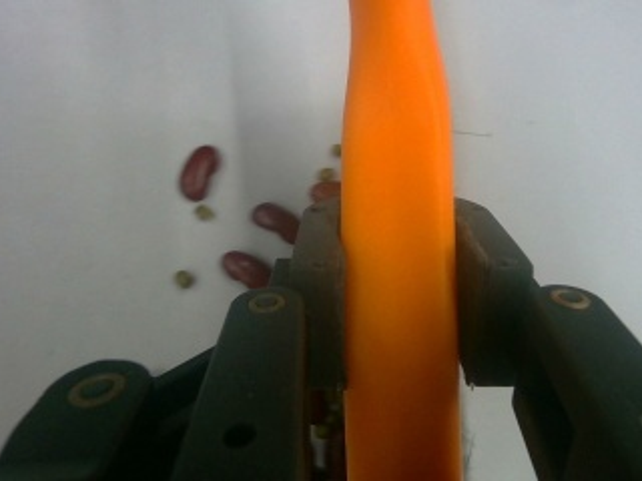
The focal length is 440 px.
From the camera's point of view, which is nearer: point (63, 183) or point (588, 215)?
point (63, 183)
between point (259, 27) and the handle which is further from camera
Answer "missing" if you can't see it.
point (259, 27)
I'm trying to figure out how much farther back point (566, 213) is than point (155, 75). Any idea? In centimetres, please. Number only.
3.6
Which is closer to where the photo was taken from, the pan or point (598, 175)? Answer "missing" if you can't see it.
missing
